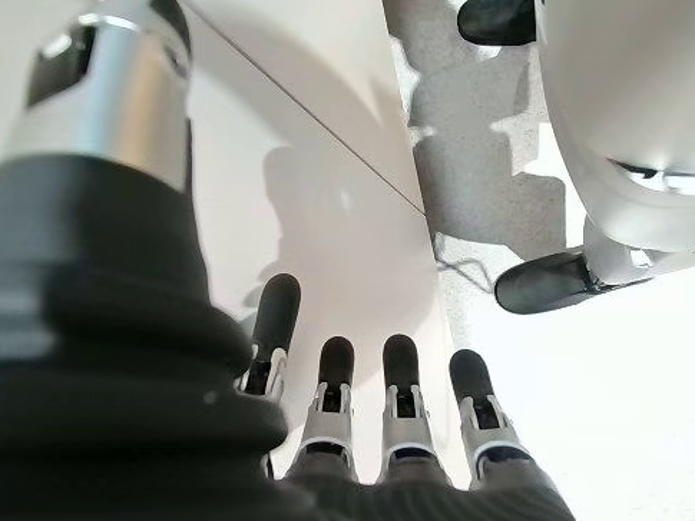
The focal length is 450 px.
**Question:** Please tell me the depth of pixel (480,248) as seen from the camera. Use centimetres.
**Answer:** Somewhere near 57 cm.

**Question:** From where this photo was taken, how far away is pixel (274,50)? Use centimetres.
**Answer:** It's roughly 22 cm from the lens.

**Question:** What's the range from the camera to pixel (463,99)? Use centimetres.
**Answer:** Around 60 cm.

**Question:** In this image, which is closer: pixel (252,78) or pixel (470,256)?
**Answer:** Pixel (252,78) sits closer.

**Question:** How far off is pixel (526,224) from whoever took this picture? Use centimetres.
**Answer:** About 56 cm from the camera.

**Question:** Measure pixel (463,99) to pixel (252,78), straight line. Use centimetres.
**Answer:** They're about 47 cm apart.

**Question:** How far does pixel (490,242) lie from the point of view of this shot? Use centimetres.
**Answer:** It's roughly 57 cm from the lens.

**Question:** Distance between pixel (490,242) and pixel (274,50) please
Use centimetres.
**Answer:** Looks like 42 cm.

